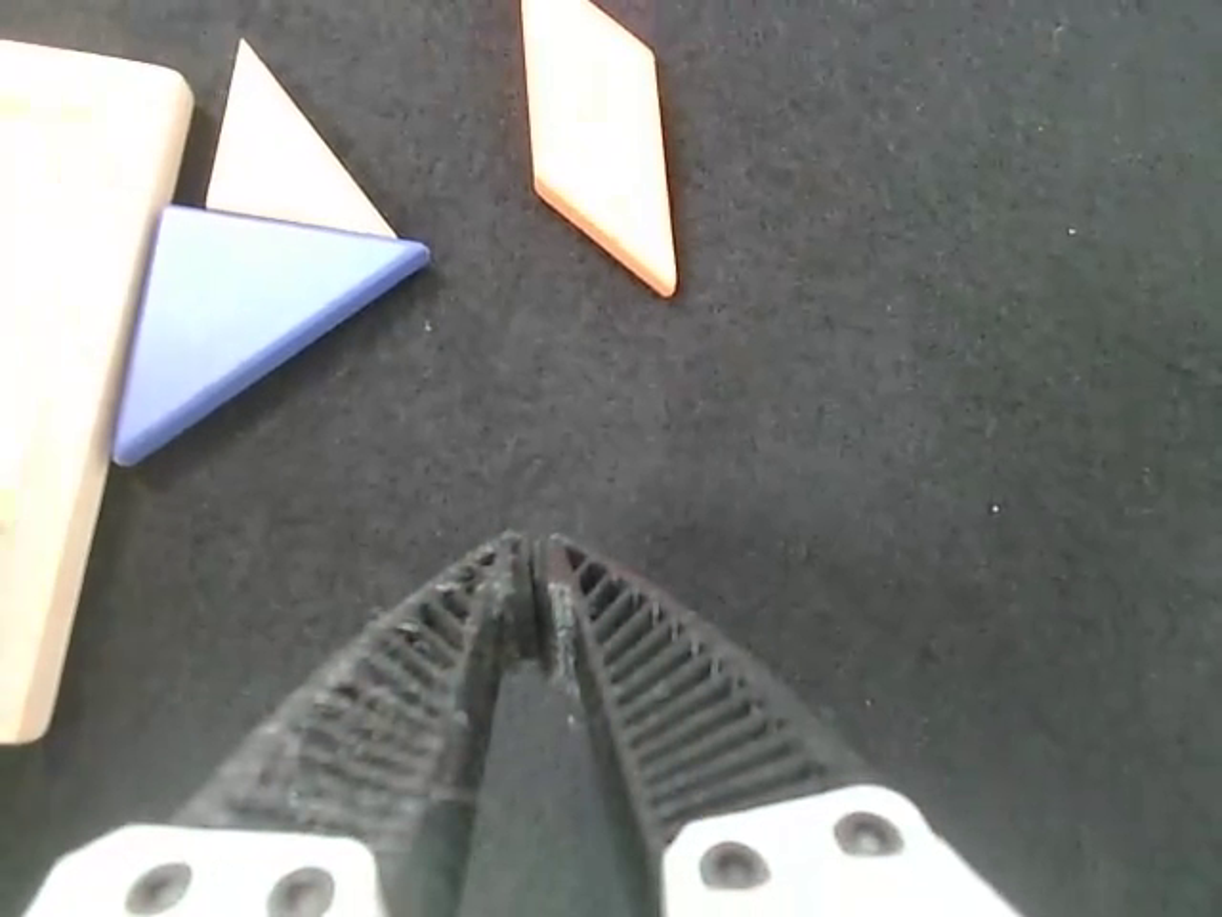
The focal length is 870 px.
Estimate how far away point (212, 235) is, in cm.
15.8
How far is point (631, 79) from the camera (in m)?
0.176
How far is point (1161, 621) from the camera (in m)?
0.172
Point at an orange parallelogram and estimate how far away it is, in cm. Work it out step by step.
Position in the image: (602, 134)
Edges: (532, 155), (663, 141)
Span in pixels = √((663 − 532)² + (155 − 141)²) = 132 px
True span ≈ 2.6 cm
Depth = focal length × true span ÷ span in pixels = 870 × 2.6 ÷ 132 = 17.1 cm
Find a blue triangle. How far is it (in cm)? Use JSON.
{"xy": [231, 316], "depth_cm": 15.6}
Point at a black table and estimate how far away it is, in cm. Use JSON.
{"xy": [917, 383], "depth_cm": 17.5}
